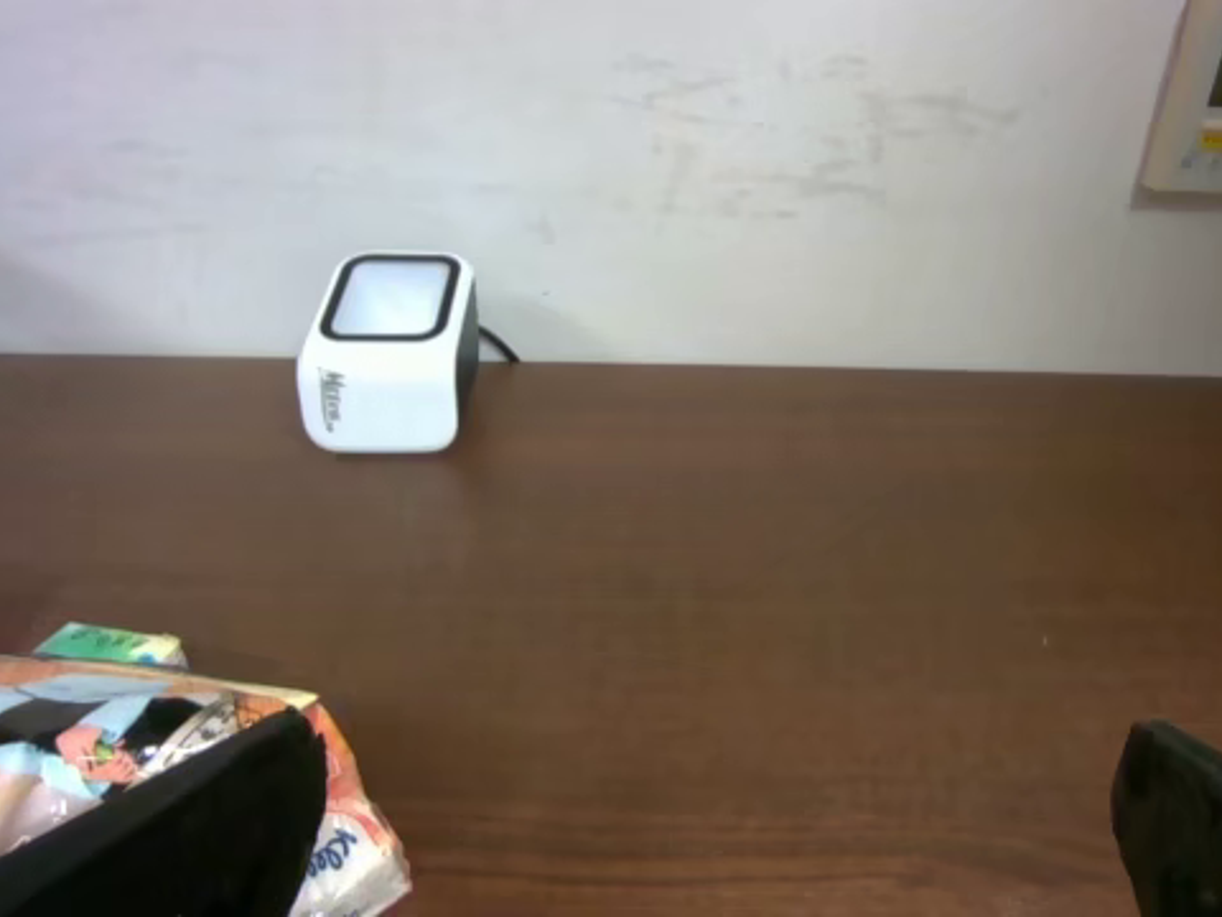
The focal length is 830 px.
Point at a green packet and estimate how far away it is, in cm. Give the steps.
Location: (126, 640)
Endpoints: (50, 638), (182, 650)
Apparent span = sqrt((182 - 50)^2 + (650 - 638)^2) = 133 px
Real span ≈ 4.9 cm
Distance = focal length * real span / apparent span = 830 * 4.9 / 133 = 30.6 cm
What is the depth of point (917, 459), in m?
0.51
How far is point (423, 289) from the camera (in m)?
0.51
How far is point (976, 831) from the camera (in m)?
0.28
